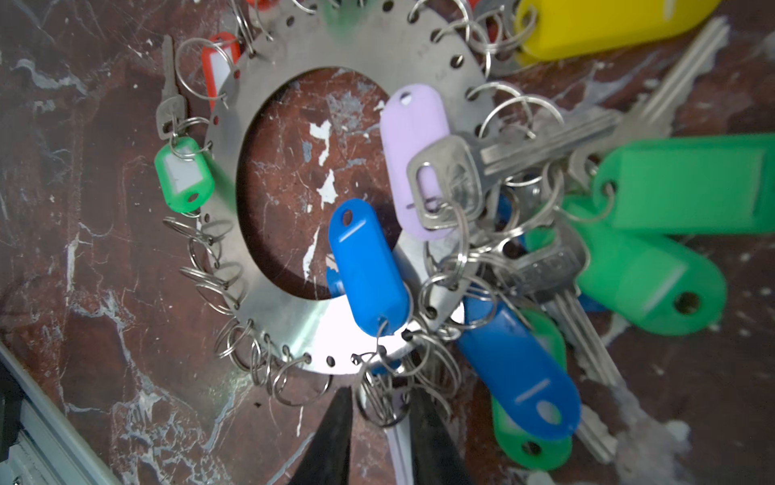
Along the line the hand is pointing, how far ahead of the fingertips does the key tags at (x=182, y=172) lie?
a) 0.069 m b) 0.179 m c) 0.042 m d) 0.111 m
a
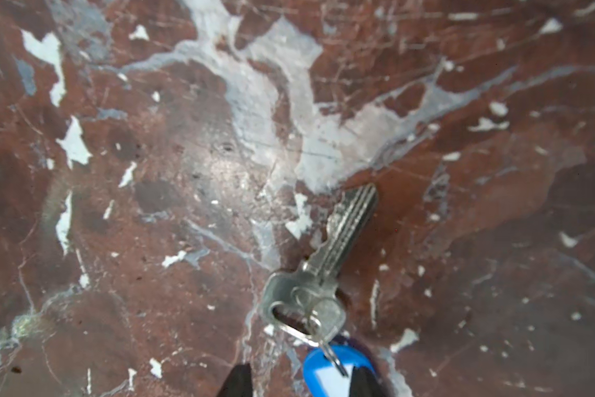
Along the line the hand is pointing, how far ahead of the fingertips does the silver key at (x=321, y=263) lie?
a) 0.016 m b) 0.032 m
a
